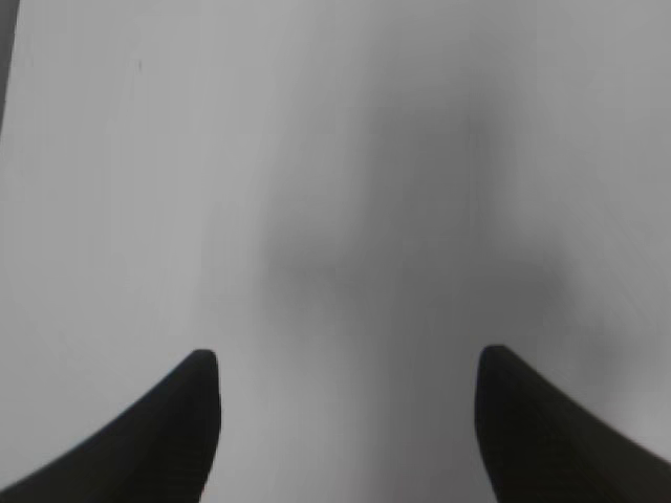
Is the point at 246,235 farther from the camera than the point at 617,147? yep
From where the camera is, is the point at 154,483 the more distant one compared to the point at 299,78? nope
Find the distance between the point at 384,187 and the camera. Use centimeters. 20.4
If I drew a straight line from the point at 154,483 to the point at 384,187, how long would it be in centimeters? 14.8
